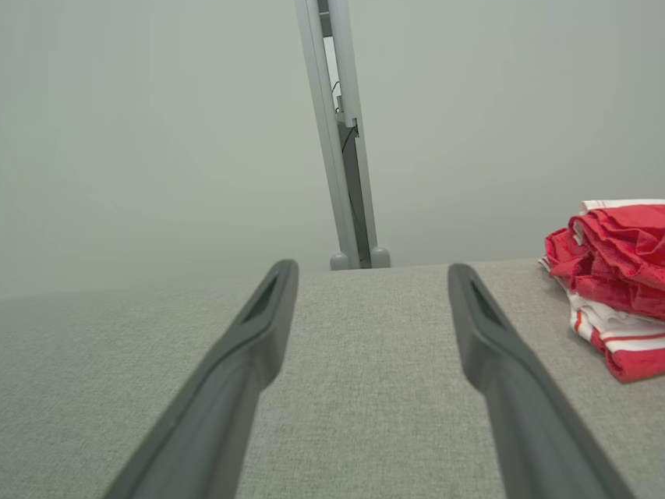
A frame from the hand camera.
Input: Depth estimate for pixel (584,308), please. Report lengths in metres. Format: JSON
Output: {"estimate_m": 0.282}
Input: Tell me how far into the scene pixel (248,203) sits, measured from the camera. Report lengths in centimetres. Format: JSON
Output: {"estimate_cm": 81.8}
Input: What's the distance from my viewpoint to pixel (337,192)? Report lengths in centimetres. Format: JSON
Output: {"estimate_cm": 78.2}
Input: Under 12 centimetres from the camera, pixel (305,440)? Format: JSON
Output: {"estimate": false}
